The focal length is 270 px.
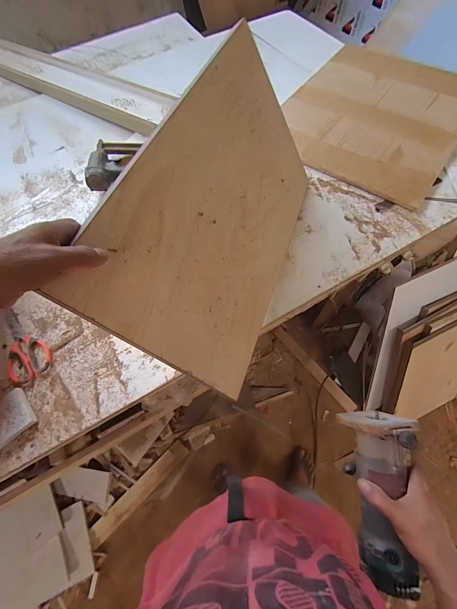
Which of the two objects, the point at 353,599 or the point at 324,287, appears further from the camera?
the point at 324,287

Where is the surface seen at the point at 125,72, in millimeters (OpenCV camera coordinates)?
(-409, -926, 1068)

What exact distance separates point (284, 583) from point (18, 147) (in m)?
1.235

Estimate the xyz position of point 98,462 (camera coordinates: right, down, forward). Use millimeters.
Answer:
(-546, 665, 1125)

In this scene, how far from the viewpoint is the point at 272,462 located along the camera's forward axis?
3.698ft

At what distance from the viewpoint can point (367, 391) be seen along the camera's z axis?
110.8cm

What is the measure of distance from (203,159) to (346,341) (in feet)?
4.109

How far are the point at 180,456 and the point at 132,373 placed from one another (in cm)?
79.1

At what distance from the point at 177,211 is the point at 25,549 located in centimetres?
133.9

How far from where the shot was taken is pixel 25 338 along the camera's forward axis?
584mm

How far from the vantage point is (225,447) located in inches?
46.03

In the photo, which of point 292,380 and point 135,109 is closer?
point 135,109

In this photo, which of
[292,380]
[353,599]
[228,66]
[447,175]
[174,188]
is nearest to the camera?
[353,599]

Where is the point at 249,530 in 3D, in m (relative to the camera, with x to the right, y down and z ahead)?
(0.026, 0.282, 0.334)

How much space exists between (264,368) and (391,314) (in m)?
0.641

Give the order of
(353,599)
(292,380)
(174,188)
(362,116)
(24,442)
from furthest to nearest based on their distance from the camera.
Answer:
(292,380)
(362,116)
(24,442)
(174,188)
(353,599)

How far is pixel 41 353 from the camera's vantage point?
1.871ft

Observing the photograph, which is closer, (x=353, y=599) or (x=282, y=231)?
(x=353, y=599)

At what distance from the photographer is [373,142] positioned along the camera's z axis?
0.770m

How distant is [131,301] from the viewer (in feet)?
1.044

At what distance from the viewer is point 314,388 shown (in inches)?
48.64

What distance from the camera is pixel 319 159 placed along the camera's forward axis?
2.468ft

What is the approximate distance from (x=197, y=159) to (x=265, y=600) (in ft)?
1.629
